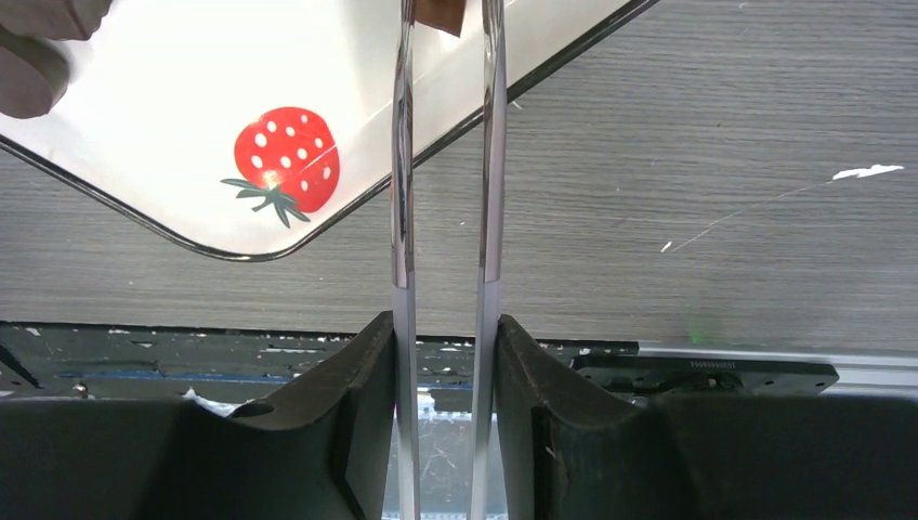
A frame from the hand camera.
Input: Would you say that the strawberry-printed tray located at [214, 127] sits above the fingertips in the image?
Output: yes
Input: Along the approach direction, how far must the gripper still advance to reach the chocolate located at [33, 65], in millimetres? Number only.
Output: 69
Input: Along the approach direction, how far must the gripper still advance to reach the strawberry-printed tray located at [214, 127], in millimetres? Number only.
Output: 85
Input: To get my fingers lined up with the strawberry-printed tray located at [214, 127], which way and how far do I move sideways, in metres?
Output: 0.095 left
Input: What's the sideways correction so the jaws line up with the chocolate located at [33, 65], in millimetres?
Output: 137 left
